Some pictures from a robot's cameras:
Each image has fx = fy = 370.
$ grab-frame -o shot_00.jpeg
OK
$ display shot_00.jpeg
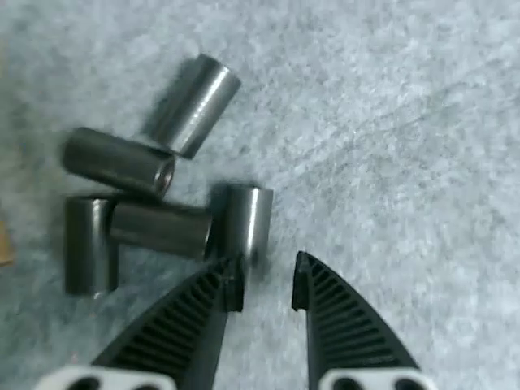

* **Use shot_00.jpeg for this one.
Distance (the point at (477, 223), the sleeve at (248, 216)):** 9 centimeters
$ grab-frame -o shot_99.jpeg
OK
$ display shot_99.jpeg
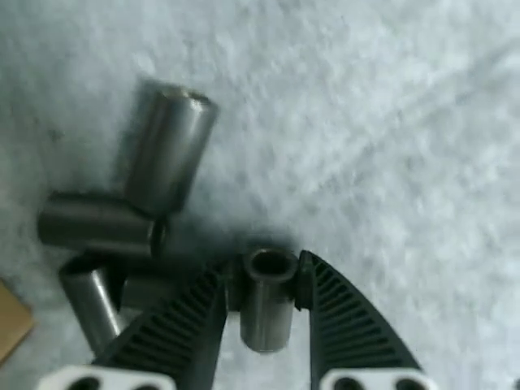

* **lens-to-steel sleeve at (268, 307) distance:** 11 centimeters
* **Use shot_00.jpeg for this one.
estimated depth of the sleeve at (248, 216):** 13 centimeters
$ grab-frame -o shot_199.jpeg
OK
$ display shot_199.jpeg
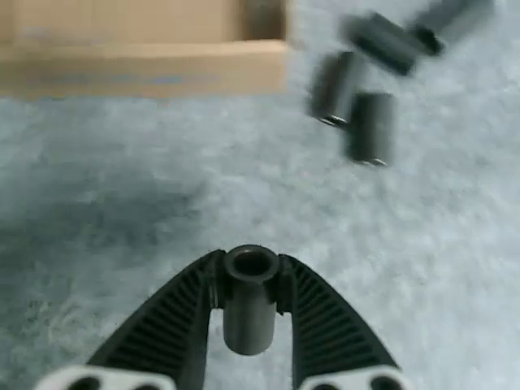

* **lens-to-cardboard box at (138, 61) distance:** 15 centimeters
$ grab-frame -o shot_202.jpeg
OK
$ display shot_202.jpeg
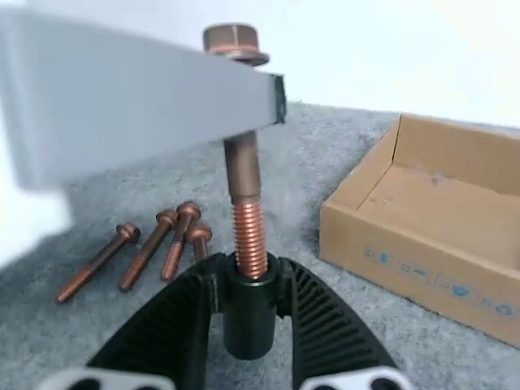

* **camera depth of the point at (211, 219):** 31 centimeters
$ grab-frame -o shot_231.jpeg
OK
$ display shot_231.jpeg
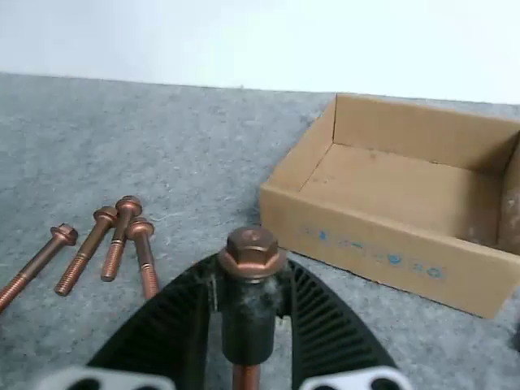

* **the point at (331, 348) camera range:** 9 centimeters
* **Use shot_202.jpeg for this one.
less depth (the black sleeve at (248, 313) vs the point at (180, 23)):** the black sleeve at (248, 313)
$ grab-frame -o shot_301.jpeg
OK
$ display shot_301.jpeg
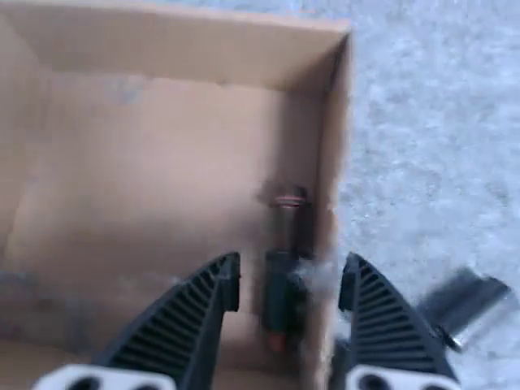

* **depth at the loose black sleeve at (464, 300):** 17 centimeters
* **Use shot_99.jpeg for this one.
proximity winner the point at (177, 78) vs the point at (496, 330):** the point at (177, 78)
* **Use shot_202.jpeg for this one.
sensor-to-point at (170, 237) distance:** 30 centimeters
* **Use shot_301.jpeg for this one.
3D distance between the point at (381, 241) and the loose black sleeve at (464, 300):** 4 centimeters
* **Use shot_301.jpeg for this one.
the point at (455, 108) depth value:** 19 centimeters
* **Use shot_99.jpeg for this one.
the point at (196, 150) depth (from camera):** 10 centimeters
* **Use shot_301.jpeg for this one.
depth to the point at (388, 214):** 18 centimeters
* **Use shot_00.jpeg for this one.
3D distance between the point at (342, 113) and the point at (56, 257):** 12 centimeters
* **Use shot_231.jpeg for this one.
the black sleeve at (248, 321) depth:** 11 centimeters
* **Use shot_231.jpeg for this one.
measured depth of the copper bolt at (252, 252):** 11 centimeters
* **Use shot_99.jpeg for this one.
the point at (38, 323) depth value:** 14 centimeters
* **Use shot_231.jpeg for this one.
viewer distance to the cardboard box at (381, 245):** 22 centimeters
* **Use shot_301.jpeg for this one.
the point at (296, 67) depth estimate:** 17 centimeters
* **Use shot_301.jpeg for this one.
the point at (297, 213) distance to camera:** 17 centimeters
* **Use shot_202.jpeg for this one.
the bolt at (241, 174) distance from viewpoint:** 11 centimeters
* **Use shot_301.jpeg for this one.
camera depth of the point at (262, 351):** 17 centimeters
